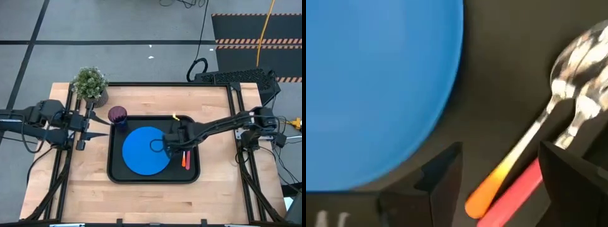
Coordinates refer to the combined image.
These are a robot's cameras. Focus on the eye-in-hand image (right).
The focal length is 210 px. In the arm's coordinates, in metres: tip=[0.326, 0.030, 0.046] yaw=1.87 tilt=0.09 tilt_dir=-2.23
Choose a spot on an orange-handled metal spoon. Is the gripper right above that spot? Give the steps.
Orange-handled metal spoon: pixel (563, 87)
Going straight down, the gripper lands at: (497, 124)
Error right in the image: about 0.043 m
Error up in the image: about 0.028 m
Image right, in the arm's axes = (cos(yaw), sin(yaw)) = (cos(1.87), sin(1.87)) = (-0.295, 0.956)
Image up, in the arm's axes = (-sin(yaw), cos(yaw)) = (-0.956, -0.295)
Move = error right * image right + error up * image up = 0.043 * (-0.295, 0.956) + 0.028 * (-0.956, -0.295) = (-0.039, 0.033) m
New position = tip + move = (0.326, 0.030) + (-0.039, 0.033) = (0.287, 0.063) m
Distance to move = sqrt((-0.039)^2 + 0.033^2) = 0.051 m
Lined up (within 0.02 m)? 0.051 >= 0.02, so no
